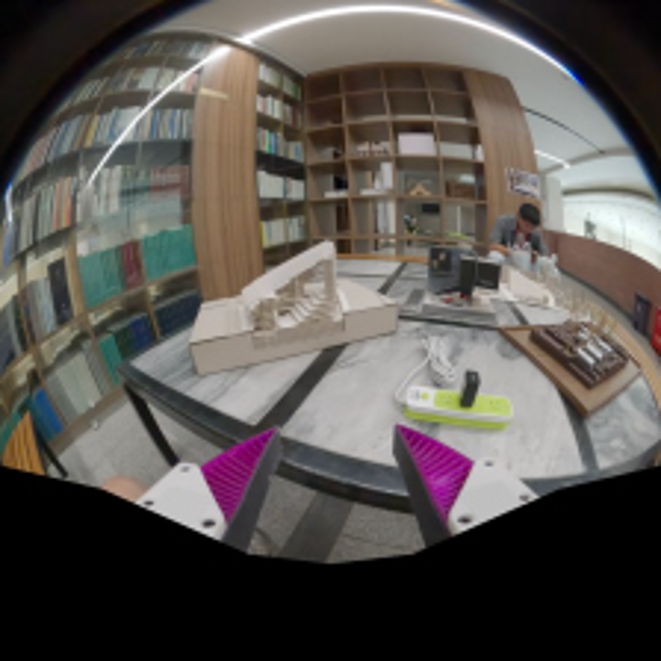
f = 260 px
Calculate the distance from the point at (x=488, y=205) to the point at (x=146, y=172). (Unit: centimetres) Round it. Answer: Roughly 323 cm.
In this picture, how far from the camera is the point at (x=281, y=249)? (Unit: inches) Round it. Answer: Roughly 113 in.
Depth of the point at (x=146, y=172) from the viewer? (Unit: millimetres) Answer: Roughly 1072 mm.
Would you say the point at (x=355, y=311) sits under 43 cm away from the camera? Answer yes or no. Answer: No.
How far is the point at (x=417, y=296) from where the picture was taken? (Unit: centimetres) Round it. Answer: Roughly 103 cm.
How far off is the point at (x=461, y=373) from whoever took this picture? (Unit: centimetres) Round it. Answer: Roughly 52 cm.
